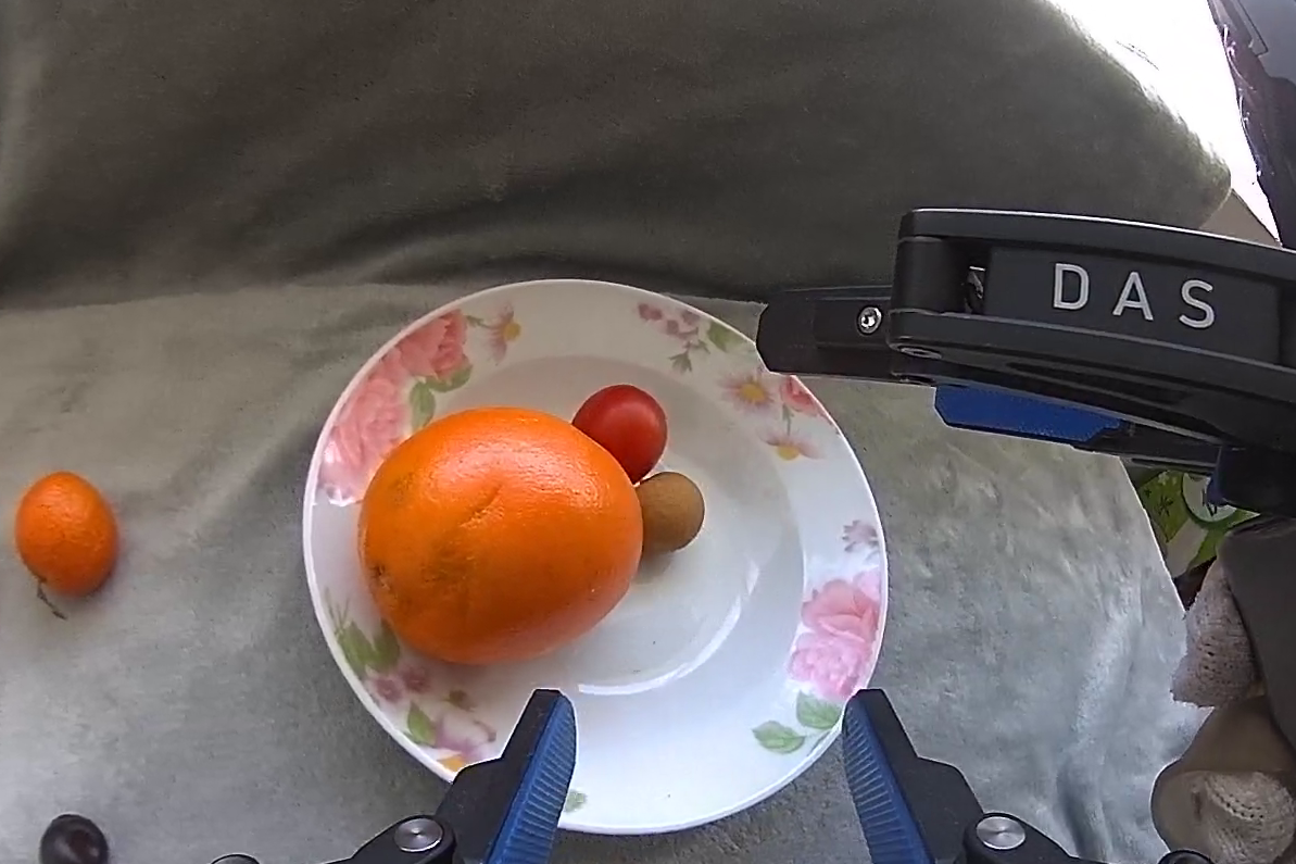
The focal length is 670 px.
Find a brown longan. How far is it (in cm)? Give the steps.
Pixel: (671, 512)
Opposite edges: (667, 473), (676, 550)
Span in pixels = √((676 - 667)² + (550 - 473)²) = 78 px
Real span ≈ 2.4 cm
Distance = focal length × real span / span in pixels = 670 × 2.4 / 78 = 20.6 cm
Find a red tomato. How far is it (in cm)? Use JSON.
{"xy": [623, 427], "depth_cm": 20.4}
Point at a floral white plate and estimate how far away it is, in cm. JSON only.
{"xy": [722, 766], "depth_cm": 17.5}
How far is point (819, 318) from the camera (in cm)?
12.8
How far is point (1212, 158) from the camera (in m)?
0.253
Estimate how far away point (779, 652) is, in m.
0.206
